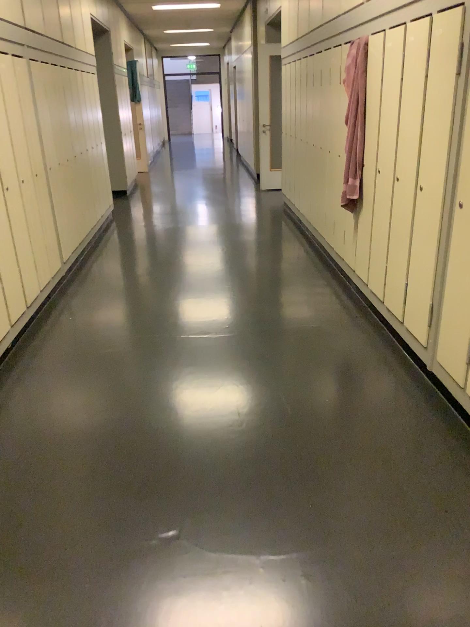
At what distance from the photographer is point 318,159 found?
4785 millimetres

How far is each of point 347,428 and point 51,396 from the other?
153 cm

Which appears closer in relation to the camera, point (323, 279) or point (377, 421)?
point (377, 421)

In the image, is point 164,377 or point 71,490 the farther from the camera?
point 164,377

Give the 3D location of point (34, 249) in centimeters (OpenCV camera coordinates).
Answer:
(-140, -40, 364)

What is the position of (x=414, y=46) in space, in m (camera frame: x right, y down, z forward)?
(0.91, -1.32, 2.64)

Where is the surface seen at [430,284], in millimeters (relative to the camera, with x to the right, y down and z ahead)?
(954, -109, 2525)

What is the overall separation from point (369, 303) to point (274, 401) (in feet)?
4.49

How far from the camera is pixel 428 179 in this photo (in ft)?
8.22

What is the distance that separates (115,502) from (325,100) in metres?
3.71

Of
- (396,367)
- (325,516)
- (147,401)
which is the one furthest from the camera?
(396,367)

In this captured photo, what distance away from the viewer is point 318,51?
15.0 feet

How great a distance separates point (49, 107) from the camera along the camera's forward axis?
4.29m

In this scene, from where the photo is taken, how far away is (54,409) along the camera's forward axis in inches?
104

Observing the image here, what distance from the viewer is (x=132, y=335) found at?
3.44 m

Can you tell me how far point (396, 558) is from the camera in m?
1.73

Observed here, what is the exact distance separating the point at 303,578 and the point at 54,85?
4.35 metres

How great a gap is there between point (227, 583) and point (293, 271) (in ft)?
10.3

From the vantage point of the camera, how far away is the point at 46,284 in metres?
3.96

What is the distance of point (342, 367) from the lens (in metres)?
2.93

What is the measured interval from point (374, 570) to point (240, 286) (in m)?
2.79

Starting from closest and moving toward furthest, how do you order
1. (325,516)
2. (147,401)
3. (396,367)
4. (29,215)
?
(325,516)
(147,401)
(396,367)
(29,215)

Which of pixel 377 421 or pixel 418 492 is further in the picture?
pixel 377 421
